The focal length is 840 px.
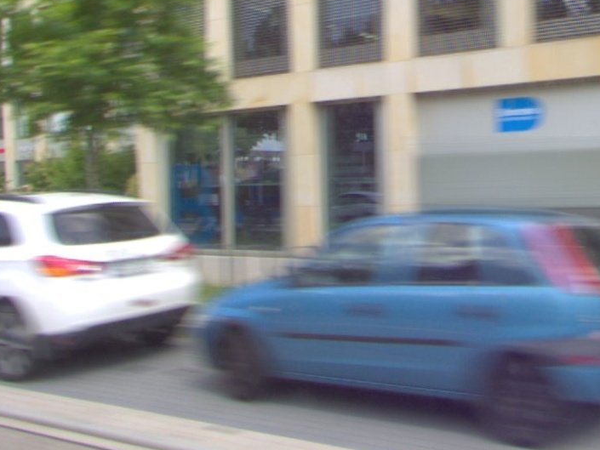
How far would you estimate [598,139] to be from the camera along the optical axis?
50.0 feet

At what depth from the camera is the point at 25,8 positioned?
43.4 feet

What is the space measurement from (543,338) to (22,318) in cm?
486

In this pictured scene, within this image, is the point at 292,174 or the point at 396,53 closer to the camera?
the point at 396,53

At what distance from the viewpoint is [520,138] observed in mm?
16382

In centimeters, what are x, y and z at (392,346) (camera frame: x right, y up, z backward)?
(63, -78, -554)

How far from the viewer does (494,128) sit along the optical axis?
1679 cm

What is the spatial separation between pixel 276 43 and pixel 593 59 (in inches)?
346

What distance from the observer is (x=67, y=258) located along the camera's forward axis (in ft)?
25.5

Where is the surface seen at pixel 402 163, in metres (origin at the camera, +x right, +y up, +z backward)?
(2.22, 1.28, -17.96)

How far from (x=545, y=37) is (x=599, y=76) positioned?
1531 mm

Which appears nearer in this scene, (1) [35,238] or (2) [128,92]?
(1) [35,238]

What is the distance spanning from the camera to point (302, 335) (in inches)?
240

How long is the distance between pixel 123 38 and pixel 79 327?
24.8 feet

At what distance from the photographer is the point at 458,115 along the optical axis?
17316mm

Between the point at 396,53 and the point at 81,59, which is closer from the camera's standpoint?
the point at 81,59

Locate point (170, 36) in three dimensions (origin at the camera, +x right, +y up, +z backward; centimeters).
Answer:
(-205, 300, -1425)

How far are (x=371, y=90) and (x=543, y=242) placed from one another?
1372 cm

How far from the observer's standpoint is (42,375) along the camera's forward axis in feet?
26.4

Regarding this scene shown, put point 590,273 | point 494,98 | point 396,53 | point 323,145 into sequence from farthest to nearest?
point 323,145
point 396,53
point 494,98
point 590,273

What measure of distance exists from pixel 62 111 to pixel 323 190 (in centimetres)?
805

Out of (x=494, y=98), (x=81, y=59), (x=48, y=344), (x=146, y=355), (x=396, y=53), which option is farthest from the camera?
(x=396, y=53)

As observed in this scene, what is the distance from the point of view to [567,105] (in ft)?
51.4
